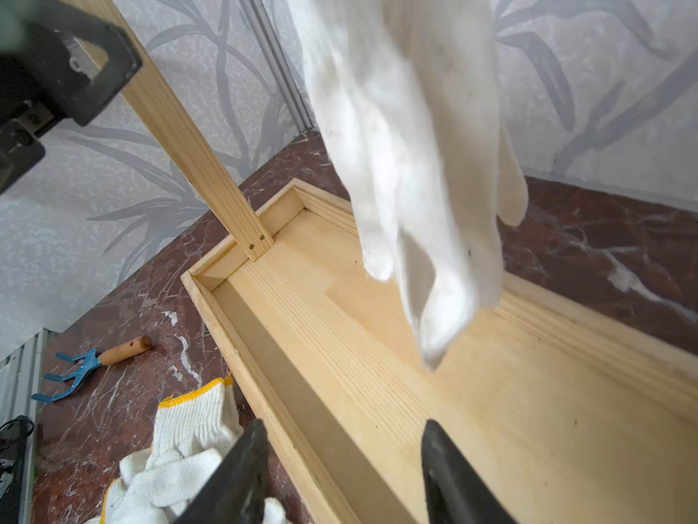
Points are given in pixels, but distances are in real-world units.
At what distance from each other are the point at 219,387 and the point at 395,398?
18.5cm

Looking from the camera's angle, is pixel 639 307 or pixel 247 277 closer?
pixel 639 307

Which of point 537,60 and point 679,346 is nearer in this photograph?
point 679,346

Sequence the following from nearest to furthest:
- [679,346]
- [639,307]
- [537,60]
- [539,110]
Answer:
[679,346], [639,307], [537,60], [539,110]

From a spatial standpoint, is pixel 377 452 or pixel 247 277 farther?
pixel 247 277

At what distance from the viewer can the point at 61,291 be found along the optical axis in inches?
23.37

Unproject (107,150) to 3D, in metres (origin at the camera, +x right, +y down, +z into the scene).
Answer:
(-0.470, -0.201, 0.561)

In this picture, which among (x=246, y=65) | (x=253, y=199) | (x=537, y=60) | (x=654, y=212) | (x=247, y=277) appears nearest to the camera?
(x=654, y=212)

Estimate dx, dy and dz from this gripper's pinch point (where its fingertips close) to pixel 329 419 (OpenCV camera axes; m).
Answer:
(-0.018, 0.092, 0.192)

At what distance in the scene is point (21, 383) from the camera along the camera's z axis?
0.504 metres

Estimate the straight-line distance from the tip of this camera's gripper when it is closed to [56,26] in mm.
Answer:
204

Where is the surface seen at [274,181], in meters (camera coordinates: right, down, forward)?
(-0.162, -0.162, 0.634)

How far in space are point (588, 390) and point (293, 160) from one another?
608 mm

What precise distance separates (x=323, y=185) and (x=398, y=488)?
1.477 feet

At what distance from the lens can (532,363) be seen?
0.848 feet

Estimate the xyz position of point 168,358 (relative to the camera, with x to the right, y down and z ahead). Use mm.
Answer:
(-262, 130, 420)

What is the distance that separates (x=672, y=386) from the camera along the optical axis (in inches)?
7.77

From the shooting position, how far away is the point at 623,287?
27.7 centimetres

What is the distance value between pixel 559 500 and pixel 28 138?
387 millimetres

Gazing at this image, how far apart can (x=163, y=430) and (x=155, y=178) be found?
522 millimetres

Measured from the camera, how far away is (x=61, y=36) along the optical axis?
0.153 meters

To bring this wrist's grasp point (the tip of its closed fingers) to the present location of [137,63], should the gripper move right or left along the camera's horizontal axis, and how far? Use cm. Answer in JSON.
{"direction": "left", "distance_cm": 10.0}

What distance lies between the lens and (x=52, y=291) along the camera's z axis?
1.911 feet

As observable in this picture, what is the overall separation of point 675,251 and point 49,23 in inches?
18.57

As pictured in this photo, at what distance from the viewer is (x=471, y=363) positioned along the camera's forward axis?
0.276 meters

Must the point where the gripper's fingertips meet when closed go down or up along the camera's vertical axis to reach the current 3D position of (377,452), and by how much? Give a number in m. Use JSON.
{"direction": "down", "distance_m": 0.103}

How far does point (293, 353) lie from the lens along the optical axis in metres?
0.347
